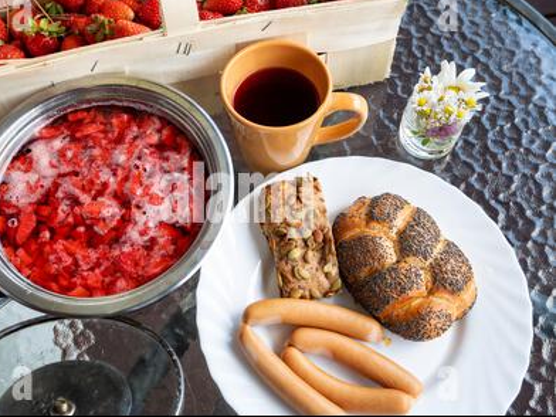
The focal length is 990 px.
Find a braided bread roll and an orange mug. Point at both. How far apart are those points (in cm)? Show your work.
Braided bread roll: at (403, 267), depth ≈ 72.3 cm
Orange mug: at (298, 134), depth ≈ 74.7 cm
Gap in the image plane ≈ 12.5 cm
Depth gap = 74.7 - 72.3 = 2.4 cm
Straight-line distance = √(gap in the image plane² + depth gap²) = √(12.5² + 2.4²) = 12.7 cm
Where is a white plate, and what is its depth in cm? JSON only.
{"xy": [438, 362], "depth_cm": 72.5}
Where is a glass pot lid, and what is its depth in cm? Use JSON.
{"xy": [65, 370], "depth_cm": 75.3}
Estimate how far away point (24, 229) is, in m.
0.734
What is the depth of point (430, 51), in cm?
87.4
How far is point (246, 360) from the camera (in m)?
0.720
